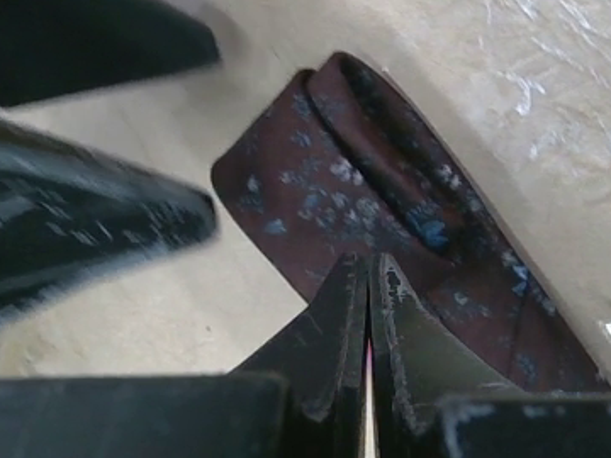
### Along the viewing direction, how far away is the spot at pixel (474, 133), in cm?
18.5 cm.

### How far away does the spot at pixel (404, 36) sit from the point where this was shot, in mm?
191 mm.

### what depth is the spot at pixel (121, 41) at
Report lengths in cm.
19.6 cm.

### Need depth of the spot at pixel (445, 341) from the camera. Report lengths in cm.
9.5 cm.

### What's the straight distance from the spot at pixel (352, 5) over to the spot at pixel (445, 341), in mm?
133 mm.

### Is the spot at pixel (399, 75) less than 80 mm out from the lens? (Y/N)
N.

